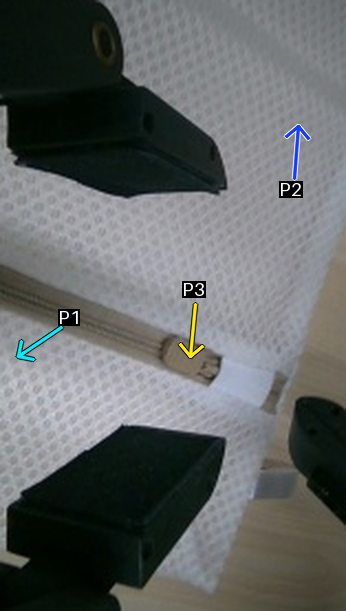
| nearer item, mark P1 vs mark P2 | Mark P1. |
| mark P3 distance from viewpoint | 17.3 centimeters. |
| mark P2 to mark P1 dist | 12.9 centimeters. |
